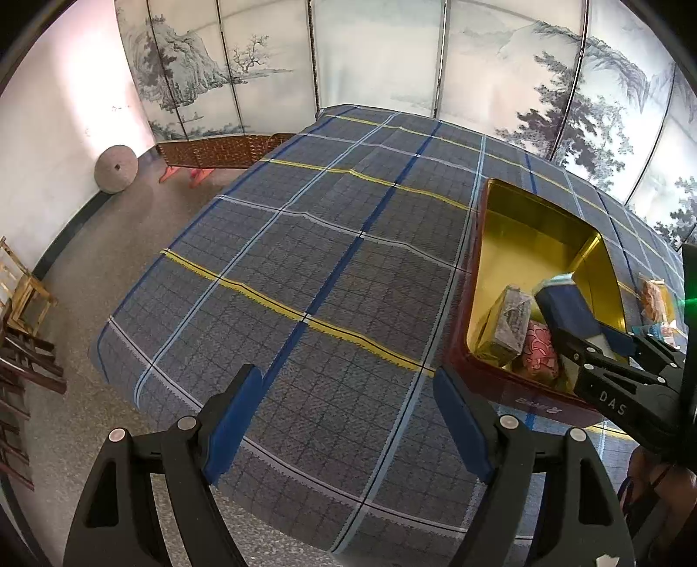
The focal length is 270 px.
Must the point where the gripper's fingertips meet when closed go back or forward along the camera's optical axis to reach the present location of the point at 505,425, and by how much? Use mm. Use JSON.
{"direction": "back", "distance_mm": 65}

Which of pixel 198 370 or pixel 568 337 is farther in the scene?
pixel 198 370

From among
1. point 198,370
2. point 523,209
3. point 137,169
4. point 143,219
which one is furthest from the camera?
point 137,169

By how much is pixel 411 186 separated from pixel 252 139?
128.0 centimetres

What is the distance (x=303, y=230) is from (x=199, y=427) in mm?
237

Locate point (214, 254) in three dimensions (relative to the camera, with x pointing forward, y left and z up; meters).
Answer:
(0.261, 0.143, 0.045)

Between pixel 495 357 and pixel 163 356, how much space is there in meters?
0.273

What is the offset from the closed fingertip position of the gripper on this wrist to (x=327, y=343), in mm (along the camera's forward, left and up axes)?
(73, 15, -1)

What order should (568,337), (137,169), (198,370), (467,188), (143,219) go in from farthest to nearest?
1. (137,169)
2. (143,219)
3. (467,188)
4. (198,370)
5. (568,337)

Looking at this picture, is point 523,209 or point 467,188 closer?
point 523,209

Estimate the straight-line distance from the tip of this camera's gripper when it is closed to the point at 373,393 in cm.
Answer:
6.4

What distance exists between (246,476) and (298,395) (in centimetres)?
7.2

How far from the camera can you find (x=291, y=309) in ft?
0.728

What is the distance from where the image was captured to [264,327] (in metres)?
0.212

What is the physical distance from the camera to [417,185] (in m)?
0.325

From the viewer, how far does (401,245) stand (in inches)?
10.23

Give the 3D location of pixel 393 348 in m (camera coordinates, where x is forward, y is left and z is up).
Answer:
(0.200, -0.035, -0.040)

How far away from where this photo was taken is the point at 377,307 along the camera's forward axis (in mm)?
221

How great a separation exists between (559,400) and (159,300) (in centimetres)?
35.7

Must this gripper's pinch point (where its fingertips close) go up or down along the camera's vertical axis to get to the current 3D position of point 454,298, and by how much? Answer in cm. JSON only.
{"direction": "up", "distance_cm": 3.2}

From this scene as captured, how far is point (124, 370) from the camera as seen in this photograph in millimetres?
183

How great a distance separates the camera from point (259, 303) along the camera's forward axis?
8.88 inches

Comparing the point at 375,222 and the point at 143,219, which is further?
the point at 143,219

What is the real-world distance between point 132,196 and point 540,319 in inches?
99.89

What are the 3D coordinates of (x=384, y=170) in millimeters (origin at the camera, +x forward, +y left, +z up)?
(346, -52, 177)

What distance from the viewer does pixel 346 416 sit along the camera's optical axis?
17.2 cm

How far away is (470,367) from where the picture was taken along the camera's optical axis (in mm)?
149
